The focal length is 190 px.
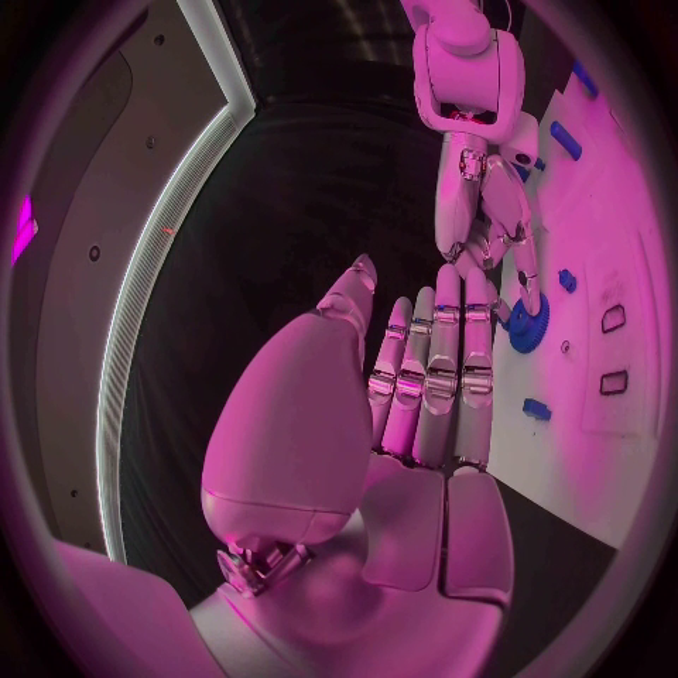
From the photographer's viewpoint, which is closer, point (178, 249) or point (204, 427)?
point (204, 427)

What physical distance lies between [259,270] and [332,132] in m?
0.70

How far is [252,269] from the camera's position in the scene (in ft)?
2.18

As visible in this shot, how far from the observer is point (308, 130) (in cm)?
79.8

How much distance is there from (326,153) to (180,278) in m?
0.88

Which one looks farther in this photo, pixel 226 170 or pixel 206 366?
pixel 226 170

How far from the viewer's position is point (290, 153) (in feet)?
2.54

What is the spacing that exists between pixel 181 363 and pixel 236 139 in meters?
1.25

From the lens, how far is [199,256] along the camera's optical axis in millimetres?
756

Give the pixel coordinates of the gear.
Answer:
[524, 325]

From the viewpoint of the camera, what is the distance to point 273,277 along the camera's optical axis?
2.118ft

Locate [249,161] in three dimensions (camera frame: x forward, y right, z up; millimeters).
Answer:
(834, -518, 801)

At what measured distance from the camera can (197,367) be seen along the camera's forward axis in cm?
63.8

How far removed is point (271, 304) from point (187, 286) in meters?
0.53

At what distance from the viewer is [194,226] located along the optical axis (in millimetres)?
824

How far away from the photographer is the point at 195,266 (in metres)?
0.75

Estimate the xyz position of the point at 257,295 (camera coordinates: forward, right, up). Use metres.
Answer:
(0.638, -0.296, 0.124)
